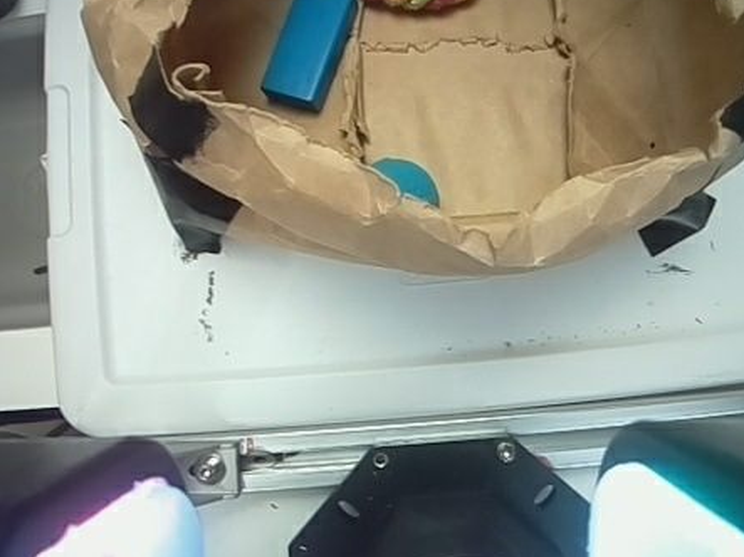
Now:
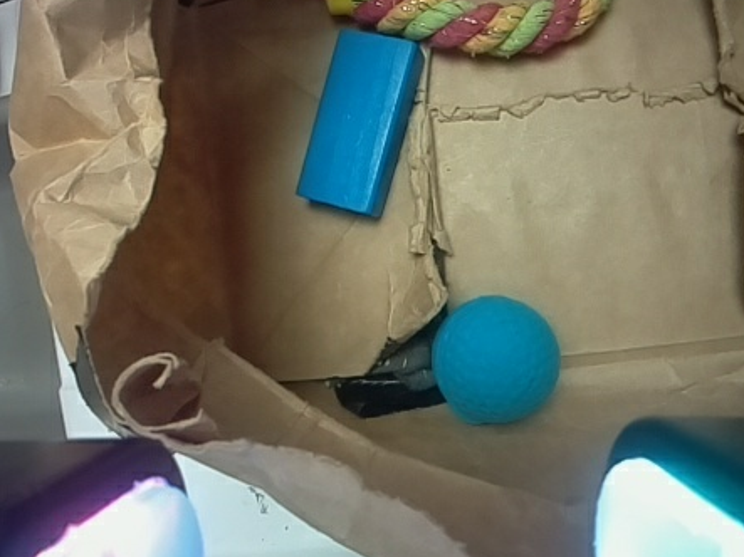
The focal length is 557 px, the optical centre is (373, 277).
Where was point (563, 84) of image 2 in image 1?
[452, 33]
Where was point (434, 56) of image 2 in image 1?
[365, 7]
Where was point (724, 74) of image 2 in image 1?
[558, 31]
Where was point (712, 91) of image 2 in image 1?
[551, 44]
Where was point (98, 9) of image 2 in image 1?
out of view
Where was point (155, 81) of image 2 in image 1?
out of view
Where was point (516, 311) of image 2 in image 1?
[410, 167]
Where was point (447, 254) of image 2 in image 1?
[366, 139]
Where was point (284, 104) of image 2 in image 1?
[255, 32]
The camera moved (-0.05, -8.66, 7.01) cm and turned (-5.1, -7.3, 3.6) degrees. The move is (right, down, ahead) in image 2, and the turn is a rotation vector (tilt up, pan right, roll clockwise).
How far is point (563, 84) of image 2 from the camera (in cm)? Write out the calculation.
In image 1: (452, 33)
Lens distortion: small
With the camera's turn undone = (452, 33) rotated by (5.1, 7.3, -3.6) degrees = (513, -43)
Shift in y = -43 − 84 = -127 px
Pixels from centre = -43 − 277 = -320 px
Depth = (focal length × move down − pixels from centre × move ahead) ÷ shift = (557 × (-8.66) − (-320) × 7.01) ÷ (-127) = (-4823.62 − (-2243.2)) ÷ (-127) = -2580.42 ÷ (-127) = 20.3 cm
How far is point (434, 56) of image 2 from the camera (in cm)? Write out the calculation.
In image 1: (365, 7)
Lens distortion: small
With the camera's turn undone = (365, 7) rotated by (5.1, 7.3, -3.6) degrees = (418, -60)
Shift in y = -60 − 56 = -116 px
Pixels from centre = -60 − 277 = -337 px
Depth = (focal length × move down − pixels from centre × move ahead) ÷ shift = (557 × (-8.66) − (-337) × 7.01) ÷ (-116) = (-4823.62 − (-2362.37)) ÷ (-116) = -2461.25 ÷ (-116) = 21.2 cm
